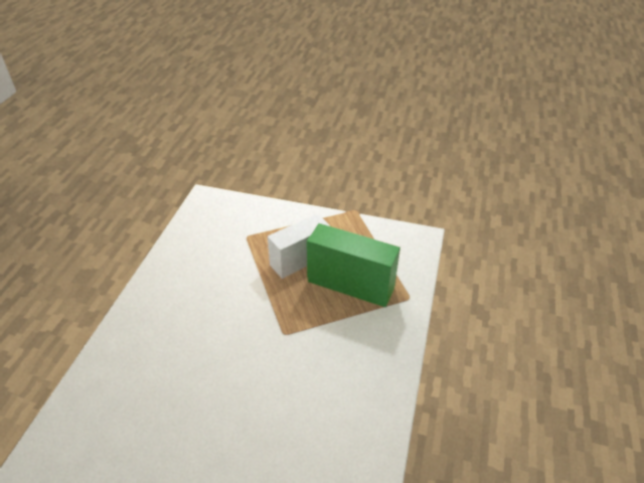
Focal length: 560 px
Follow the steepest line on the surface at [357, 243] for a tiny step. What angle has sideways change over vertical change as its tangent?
90°

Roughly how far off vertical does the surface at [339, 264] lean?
0°

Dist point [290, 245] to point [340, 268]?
5 inches

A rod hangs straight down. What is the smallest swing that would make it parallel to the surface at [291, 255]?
0°

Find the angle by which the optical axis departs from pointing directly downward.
46°

